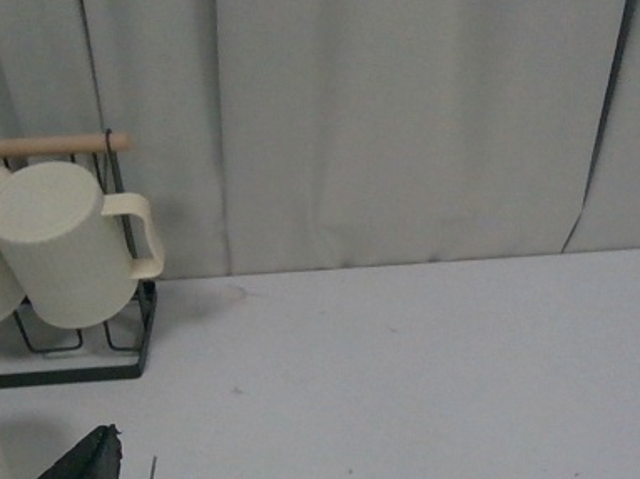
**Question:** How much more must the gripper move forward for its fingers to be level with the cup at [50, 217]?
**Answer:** 31.4 centimetres forward.

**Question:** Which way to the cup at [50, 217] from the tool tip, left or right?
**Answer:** Going by the photo, left.

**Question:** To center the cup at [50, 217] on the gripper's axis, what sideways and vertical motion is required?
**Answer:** Move 17.6 centimetres left and 11.0 centimetres down.

